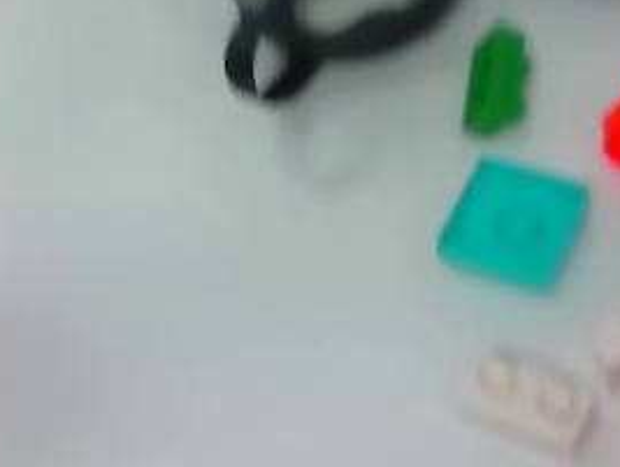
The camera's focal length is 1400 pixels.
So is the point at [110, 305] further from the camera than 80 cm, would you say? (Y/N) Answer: N
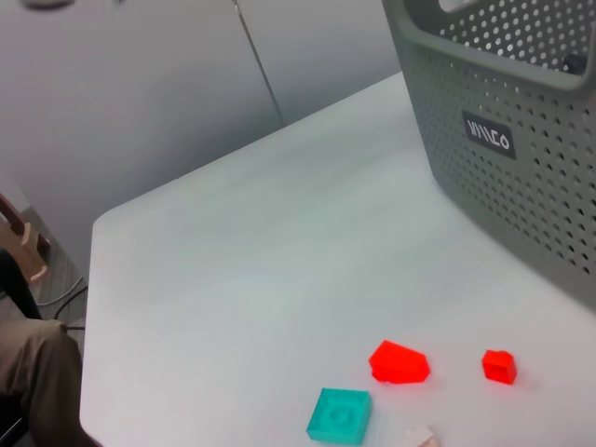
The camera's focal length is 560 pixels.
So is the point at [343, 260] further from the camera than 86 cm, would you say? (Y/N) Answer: N
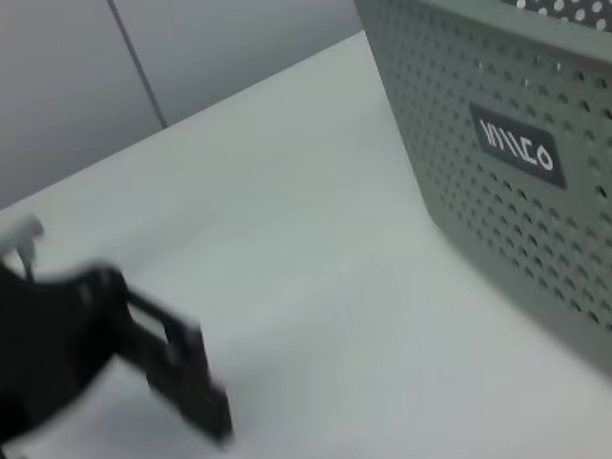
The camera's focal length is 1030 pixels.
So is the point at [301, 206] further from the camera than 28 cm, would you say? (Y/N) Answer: Y
